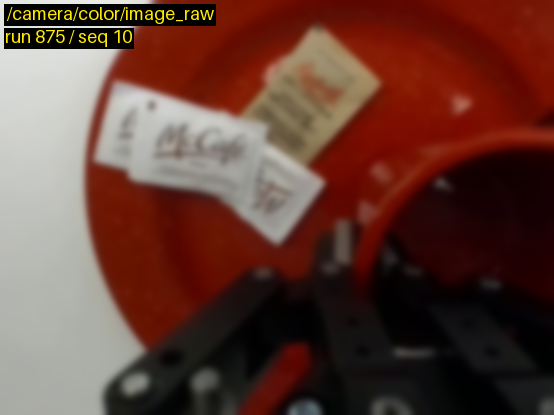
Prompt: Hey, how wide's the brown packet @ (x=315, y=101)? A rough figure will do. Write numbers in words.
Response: six centimetres

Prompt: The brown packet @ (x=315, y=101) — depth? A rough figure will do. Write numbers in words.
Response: twenty-two centimetres

